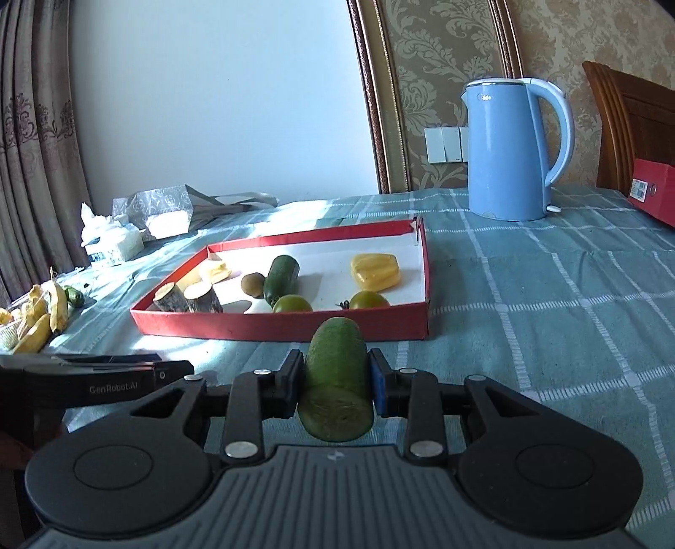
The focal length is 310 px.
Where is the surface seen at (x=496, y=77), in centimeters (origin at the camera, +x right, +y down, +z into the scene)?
(39.4, -49.9, 57.7)

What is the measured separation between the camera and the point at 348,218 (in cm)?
56.5

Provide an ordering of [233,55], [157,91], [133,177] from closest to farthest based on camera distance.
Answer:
[233,55], [157,91], [133,177]

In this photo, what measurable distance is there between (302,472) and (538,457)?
0.155 feet

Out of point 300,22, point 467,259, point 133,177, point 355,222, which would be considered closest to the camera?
point 467,259

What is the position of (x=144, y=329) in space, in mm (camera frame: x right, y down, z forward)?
(-215, 53, 307)

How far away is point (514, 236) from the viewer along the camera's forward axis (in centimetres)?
38.4

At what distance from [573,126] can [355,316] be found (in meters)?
0.430

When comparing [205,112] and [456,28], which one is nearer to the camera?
[456,28]

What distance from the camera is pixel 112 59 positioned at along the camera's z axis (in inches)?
30.68

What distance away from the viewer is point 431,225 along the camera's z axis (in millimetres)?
464

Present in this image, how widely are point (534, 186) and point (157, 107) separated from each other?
1.138 m

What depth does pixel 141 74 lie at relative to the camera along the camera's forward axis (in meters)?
0.802

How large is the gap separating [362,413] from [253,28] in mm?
1004

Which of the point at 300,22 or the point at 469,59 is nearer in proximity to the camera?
the point at 469,59

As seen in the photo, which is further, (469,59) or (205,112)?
(205,112)

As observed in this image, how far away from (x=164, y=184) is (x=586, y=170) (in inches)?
54.21

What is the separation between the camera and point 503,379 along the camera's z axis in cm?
18.3

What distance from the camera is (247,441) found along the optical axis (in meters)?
0.060

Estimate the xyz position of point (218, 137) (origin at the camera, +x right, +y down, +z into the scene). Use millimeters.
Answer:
(-364, -449, 868)

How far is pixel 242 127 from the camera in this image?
83.4 centimetres

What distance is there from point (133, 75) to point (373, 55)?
0.895m

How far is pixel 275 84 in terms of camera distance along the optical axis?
750mm
